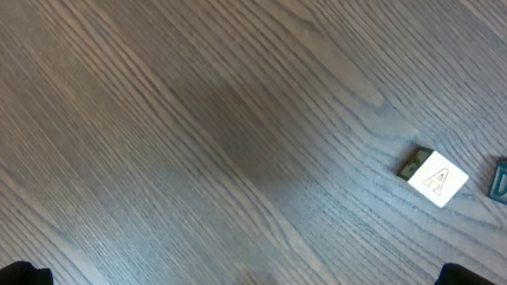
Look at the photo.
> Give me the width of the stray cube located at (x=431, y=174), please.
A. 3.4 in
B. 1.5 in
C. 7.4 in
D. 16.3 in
B. 1.5 in
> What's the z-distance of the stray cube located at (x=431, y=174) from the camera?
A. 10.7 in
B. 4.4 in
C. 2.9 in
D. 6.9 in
A. 10.7 in
